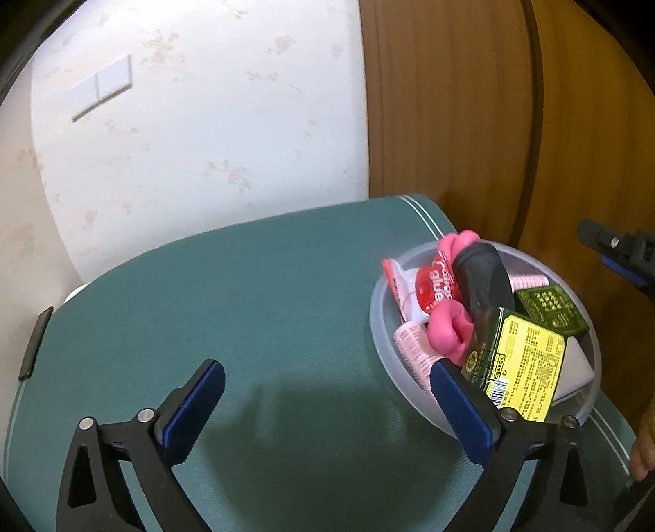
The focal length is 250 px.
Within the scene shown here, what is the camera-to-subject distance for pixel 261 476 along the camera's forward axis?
13.5 cm

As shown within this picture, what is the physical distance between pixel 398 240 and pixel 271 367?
20.3 cm

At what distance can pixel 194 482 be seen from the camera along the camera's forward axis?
12.6 cm

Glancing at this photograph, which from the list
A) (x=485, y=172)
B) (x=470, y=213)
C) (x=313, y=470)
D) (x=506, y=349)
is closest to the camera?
(x=506, y=349)

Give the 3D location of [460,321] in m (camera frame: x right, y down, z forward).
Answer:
(0.093, 0.023, 0.158)

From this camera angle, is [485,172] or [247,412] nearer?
[247,412]

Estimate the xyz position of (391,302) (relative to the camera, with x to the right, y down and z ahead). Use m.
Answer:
(0.054, 0.012, 0.210)

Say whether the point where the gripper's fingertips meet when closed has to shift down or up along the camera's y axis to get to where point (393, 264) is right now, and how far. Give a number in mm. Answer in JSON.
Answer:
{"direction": "up", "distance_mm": 54}

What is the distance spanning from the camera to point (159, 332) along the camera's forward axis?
0.739 ft

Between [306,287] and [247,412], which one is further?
[306,287]

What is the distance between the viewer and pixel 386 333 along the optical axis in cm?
17.6

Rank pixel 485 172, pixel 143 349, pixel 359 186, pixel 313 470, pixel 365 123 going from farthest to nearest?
pixel 359 186 → pixel 365 123 → pixel 485 172 → pixel 143 349 → pixel 313 470

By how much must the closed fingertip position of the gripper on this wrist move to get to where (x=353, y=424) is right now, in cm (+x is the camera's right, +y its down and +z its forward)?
(1.9, 6.4, 3.3)

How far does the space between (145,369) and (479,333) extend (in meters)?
0.29

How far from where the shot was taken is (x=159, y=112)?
33.4 centimetres

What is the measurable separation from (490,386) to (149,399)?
269mm

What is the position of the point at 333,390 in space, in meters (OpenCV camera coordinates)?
(0.004, 0.080, 0.186)

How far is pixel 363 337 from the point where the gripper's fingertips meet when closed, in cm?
9.6

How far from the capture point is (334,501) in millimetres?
120

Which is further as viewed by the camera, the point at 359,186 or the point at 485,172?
the point at 359,186

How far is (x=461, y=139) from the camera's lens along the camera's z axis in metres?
0.27

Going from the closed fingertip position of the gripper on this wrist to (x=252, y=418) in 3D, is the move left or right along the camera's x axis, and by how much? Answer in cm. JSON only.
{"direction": "left", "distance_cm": 5.7}

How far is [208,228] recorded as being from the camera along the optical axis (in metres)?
0.53

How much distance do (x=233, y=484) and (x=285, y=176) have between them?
0.56 m

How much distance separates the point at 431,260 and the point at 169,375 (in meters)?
0.29

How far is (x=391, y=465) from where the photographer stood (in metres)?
0.14
